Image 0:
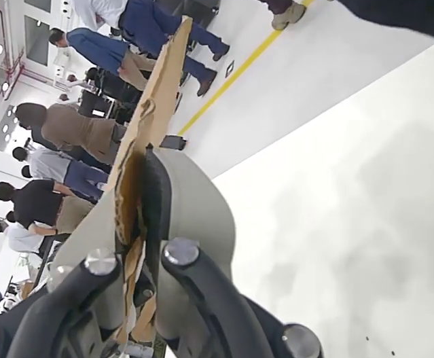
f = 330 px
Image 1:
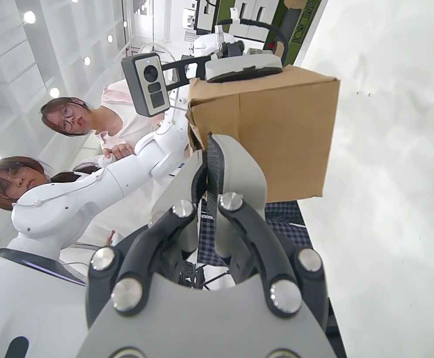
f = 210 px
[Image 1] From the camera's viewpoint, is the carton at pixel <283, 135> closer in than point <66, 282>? Yep
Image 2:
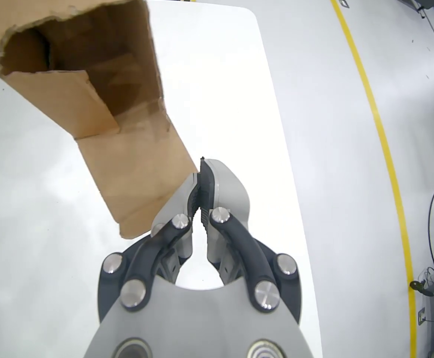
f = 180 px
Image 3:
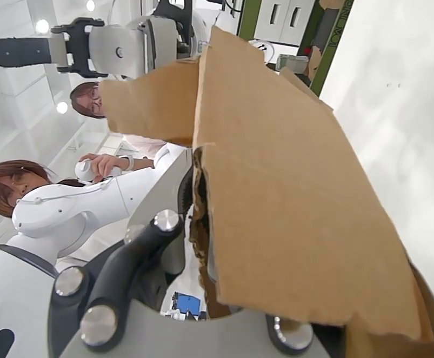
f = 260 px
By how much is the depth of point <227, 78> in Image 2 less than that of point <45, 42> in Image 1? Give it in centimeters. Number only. 305.7
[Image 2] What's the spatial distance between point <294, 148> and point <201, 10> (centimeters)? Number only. 96.5
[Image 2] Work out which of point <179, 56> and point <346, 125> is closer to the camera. point <179, 56>
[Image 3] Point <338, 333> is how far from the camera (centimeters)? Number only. 6.9
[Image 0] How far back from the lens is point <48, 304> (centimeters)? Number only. 6.9
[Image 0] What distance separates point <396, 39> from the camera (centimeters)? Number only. 125.2
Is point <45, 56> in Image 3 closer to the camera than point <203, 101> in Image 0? Yep
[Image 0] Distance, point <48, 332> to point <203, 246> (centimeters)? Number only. 4.7
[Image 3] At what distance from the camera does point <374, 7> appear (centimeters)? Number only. 36.3
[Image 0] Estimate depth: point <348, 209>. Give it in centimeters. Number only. 37.1
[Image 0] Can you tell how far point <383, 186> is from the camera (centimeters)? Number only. 34.1
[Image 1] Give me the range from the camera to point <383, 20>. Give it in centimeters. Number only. 23.6
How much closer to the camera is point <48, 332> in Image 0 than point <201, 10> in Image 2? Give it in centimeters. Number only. 31.4
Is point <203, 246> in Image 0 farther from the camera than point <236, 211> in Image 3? Yep
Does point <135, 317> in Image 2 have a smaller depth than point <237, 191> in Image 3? Yep
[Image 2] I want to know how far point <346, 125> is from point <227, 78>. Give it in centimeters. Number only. 135.6
